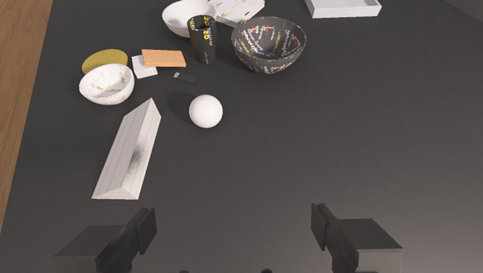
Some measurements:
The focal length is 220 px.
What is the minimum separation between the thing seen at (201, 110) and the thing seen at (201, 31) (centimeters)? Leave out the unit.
13.0
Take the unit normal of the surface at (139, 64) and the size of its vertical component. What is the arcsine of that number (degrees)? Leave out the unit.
90
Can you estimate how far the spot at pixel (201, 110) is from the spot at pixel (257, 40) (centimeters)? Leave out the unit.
25.6
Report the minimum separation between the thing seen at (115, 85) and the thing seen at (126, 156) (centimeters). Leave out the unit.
2.9
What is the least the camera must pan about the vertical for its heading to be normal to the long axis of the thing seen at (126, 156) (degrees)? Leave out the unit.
89
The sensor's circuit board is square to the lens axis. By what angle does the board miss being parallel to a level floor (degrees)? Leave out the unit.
33
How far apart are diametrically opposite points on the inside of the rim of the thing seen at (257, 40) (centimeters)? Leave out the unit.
14.6
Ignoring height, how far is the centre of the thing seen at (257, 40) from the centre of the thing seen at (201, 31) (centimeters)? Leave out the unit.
13.5
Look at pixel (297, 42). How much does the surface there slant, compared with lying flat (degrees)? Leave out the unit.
66
